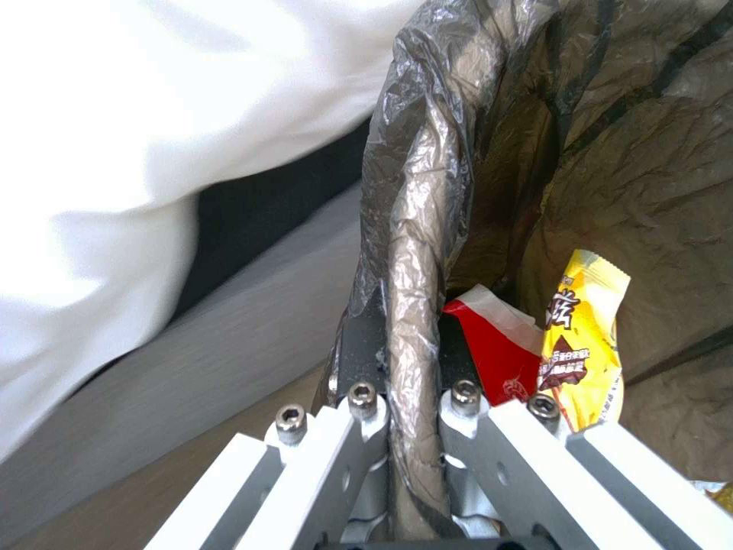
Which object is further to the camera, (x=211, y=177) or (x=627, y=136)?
(x=211, y=177)

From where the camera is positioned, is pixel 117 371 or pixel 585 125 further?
pixel 117 371

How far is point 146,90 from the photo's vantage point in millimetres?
223

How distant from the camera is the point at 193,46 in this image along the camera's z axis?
0.765 feet

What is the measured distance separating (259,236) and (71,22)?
0.240 m

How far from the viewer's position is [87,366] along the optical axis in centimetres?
26.5

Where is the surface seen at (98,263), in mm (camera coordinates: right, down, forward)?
(-169, -6, 235)

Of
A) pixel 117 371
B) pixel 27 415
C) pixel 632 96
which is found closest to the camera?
pixel 632 96

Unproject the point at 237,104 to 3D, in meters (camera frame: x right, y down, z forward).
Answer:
(-0.089, -0.091, 0.260)

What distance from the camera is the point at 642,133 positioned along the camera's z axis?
0.180 meters

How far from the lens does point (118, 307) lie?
0.260 m

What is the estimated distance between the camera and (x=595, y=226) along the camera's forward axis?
21.0cm

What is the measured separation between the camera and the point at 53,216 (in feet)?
0.683

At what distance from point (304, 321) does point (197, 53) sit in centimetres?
33.5

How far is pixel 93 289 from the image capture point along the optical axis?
240 millimetres

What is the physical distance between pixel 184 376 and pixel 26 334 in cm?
26.0

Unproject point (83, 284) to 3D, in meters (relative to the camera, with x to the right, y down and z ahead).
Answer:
(-0.178, 0.004, 0.233)

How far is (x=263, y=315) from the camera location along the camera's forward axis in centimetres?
48.2

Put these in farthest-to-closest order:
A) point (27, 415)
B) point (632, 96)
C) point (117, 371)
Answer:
1. point (117, 371)
2. point (27, 415)
3. point (632, 96)

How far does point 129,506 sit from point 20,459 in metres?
0.146

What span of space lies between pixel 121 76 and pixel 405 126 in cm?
18.3

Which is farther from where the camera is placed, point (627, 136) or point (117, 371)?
point (117, 371)

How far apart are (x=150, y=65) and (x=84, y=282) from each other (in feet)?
0.358
